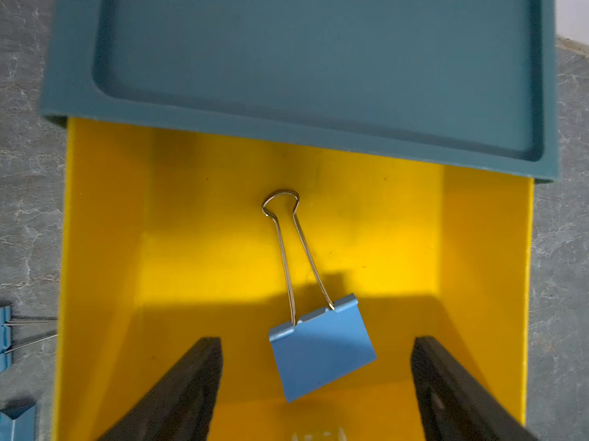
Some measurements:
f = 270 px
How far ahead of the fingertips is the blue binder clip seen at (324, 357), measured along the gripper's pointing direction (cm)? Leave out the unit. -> 2.7
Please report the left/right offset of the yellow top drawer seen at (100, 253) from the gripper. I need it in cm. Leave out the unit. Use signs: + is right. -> -7.8
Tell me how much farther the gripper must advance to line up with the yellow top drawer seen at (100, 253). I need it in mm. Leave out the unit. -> 17
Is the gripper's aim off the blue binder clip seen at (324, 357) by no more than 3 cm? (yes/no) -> No
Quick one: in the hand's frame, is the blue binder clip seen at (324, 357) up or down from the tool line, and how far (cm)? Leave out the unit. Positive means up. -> -4.3
